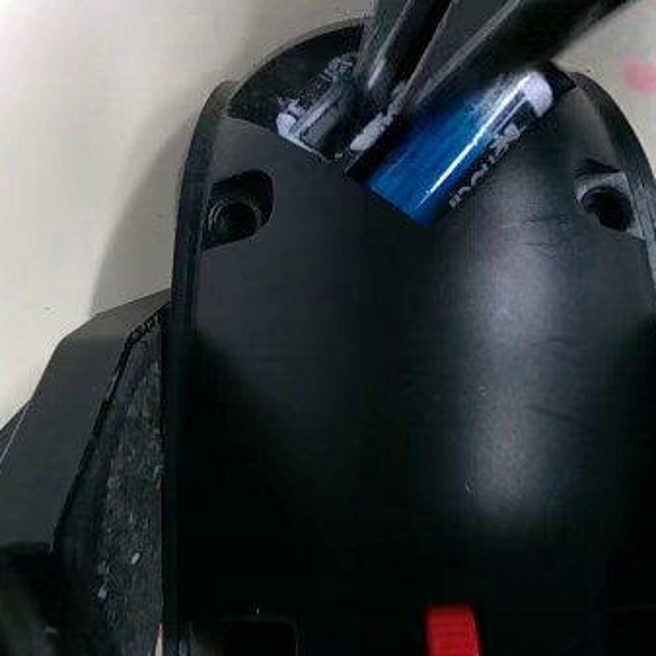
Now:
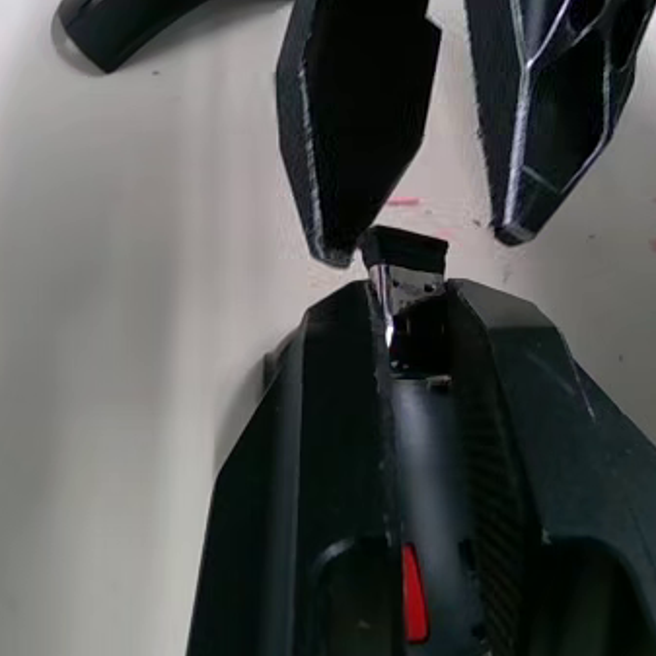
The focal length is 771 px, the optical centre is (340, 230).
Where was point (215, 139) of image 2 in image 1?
out of view
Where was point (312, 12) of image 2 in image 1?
moved
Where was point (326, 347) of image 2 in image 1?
on the gripper
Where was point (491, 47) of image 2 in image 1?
on the gripper
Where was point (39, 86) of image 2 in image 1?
out of view
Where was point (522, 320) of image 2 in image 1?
on the gripper
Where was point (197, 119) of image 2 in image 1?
out of view
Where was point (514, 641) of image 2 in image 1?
on the gripper
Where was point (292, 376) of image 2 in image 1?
on the gripper
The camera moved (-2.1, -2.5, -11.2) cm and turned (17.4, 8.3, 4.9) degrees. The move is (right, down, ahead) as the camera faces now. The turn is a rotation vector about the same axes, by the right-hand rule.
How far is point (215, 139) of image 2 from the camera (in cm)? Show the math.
In image 1: out of view, so can't triangulate
Estimated depth ≈ 30.0 cm
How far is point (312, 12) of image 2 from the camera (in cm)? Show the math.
In image 1: it moved, so can't triangulate
Estimated depth ≈ 12.9 cm
